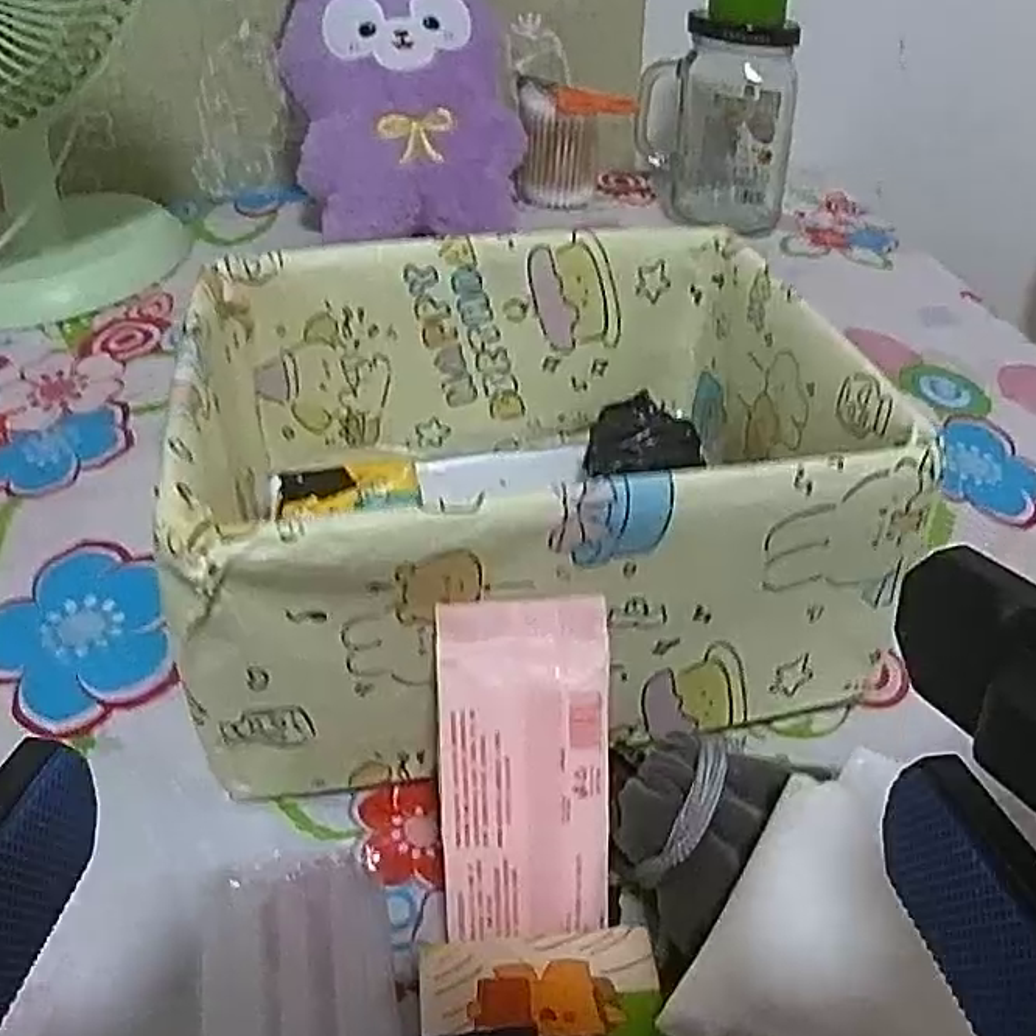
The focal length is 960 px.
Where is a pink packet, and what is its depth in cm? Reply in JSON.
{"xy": [523, 770], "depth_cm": 20.9}
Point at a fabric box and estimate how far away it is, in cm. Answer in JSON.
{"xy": [325, 663], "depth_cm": 21.6}
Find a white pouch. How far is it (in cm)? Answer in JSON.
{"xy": [831, 990], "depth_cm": 16.6}
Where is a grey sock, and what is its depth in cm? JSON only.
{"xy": [691, 825], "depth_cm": 20.8}
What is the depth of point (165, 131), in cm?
61.7
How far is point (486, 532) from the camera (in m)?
0.20
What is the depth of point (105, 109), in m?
0.60
